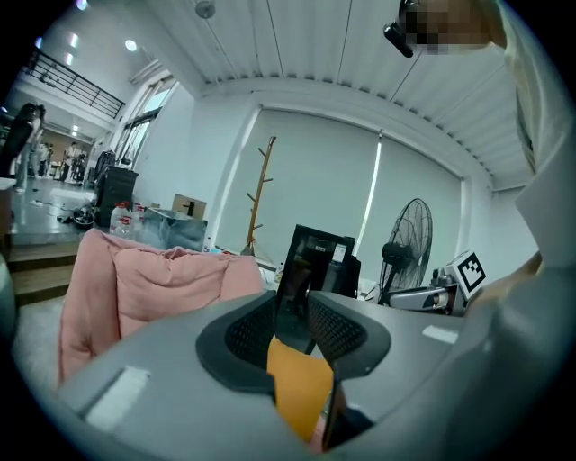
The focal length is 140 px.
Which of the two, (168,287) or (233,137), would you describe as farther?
(233,137)

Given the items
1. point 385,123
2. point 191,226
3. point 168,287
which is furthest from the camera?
point 385,123

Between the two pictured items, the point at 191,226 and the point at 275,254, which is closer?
the point at 191,226

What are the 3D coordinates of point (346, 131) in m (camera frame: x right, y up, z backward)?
(0.750, 1.265, -1.492)

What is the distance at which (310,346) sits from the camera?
0.80 metres

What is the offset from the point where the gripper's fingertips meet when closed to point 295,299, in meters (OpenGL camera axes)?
(0.029, -0.414, -0.701)

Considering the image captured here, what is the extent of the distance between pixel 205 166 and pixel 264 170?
96.7cm

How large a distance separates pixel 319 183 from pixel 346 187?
337 mm

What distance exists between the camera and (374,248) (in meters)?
1.49

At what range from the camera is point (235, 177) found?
1598 millimetres

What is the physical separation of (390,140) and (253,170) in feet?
6.33

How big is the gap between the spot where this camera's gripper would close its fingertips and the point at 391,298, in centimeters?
20.2

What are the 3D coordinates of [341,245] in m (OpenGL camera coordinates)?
(0.314, -0.113, -0.791)

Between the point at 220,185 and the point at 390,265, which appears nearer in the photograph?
the point at 390,265

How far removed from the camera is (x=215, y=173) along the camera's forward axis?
1.42 meters

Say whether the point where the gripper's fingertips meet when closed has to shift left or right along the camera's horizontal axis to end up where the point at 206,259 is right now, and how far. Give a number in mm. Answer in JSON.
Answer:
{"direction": "left", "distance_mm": 304}

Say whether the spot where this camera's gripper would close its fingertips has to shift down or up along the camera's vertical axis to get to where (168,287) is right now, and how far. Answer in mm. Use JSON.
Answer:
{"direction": "down", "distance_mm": 131}

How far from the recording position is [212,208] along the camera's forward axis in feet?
4.71

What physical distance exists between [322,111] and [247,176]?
51.87 inches

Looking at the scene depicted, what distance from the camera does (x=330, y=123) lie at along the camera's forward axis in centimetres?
150.8

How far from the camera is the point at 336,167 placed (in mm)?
1503

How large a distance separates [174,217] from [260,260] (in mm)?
1075

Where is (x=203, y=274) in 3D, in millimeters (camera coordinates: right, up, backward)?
(-289, -159, -398)

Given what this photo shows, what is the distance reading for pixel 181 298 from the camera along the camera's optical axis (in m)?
0.33

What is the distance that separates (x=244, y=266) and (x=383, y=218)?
5.477 ft

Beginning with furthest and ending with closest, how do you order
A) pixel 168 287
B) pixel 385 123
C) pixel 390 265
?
pixel 385 123 → pixel 390 265 → pixel 168 287

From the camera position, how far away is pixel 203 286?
0.39 meters
